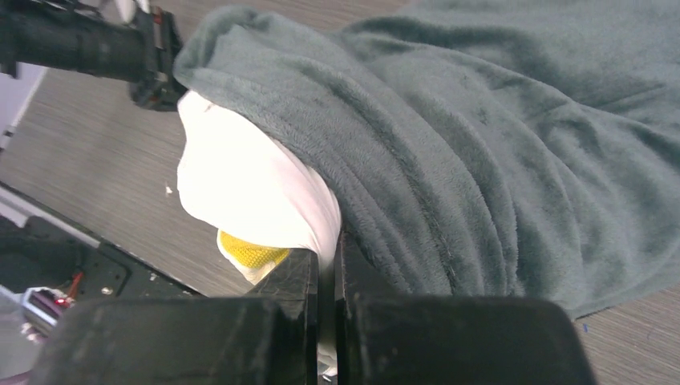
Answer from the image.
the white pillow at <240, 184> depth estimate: 13.1 centimeters.
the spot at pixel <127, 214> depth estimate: 48.8 centimeters.
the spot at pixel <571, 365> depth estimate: 3.0 centimeters.
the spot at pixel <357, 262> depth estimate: 10.3 centimeters.
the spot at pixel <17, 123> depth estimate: 56.7 centimeters.
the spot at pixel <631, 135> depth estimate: 31.4 centimeters.
